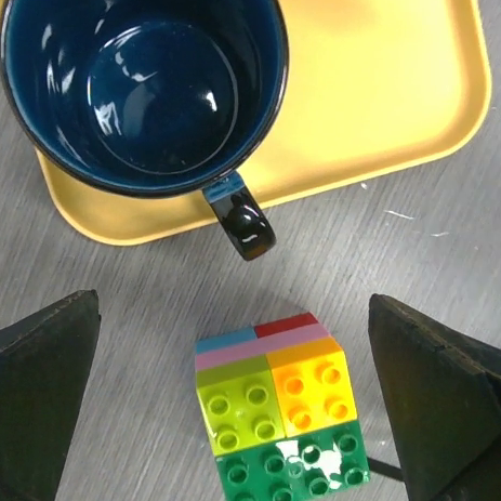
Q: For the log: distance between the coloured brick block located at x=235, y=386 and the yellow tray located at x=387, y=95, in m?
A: 0.161 m
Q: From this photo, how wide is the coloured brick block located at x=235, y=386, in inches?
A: 1.2 in
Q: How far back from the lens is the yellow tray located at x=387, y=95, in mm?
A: 237 mm
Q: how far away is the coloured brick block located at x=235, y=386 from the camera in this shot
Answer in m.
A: 0.192 m
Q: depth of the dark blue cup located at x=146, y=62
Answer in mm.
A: 211 mm
